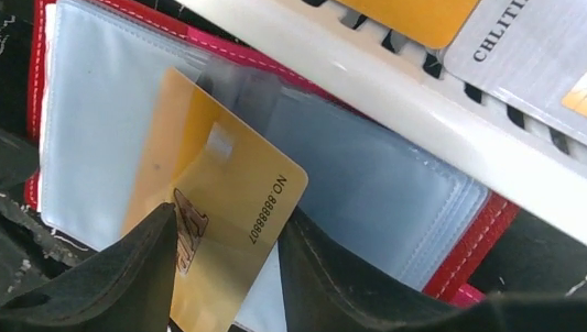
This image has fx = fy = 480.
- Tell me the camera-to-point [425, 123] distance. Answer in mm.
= 90
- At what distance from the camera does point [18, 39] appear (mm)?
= 162
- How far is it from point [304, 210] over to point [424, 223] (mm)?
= 33
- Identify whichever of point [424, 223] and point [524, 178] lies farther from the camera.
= point [424, 223]
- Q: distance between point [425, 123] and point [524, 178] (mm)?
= 19
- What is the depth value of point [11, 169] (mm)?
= 162
